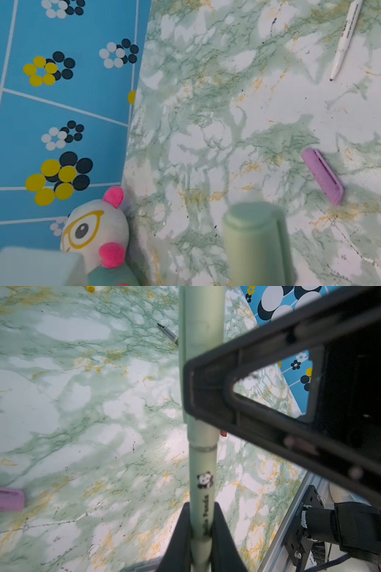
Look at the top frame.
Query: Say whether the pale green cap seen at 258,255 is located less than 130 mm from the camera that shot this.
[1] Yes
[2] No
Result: [1] Yes
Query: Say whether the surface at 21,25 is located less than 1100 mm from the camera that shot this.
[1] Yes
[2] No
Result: [1] Yes
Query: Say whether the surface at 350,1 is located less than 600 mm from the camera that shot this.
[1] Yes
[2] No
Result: [1] Yes
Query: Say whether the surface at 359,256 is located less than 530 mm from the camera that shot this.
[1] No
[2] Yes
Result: [2] Yes
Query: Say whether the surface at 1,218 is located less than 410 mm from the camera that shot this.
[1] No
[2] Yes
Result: [1] No
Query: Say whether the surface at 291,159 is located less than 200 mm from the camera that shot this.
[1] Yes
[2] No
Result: [2] No
